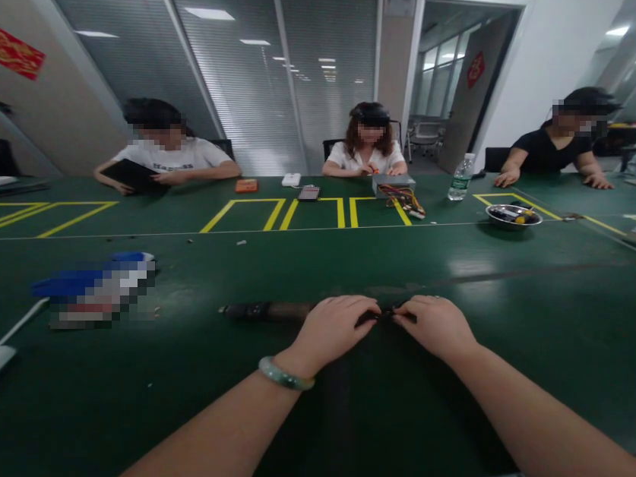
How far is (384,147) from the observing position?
119.3 cm

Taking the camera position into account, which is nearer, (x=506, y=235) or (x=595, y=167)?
(x=506, y=235)

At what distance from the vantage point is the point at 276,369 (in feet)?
1.037

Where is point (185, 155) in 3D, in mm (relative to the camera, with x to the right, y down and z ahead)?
(-657, -578, 1361)

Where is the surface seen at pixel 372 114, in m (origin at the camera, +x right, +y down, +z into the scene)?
(0.256, -0.779, 1.029)

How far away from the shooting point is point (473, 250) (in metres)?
0.556

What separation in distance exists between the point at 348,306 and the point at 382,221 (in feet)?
1.465

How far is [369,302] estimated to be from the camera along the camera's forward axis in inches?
15.37

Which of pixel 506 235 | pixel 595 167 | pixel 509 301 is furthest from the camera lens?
pixel 595 167

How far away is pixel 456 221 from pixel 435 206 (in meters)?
0.150

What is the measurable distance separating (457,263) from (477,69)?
323.8 cm

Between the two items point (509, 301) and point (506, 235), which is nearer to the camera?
point (509, 301)

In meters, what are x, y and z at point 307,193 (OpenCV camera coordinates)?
(-0.033, -0.245, 0.978)

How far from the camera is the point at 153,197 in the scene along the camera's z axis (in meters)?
1.132

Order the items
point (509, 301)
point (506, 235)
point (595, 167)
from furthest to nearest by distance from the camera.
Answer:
point (595, 167)
point (506, 235)
point (509, 301)

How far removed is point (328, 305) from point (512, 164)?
1333mm

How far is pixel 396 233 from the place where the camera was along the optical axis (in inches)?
26.20

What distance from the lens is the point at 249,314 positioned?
437mm

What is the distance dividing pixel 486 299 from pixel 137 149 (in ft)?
5.574

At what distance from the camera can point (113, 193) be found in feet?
3.719

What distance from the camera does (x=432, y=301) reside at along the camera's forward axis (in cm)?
34.8

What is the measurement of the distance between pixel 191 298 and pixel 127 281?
141 millimetres
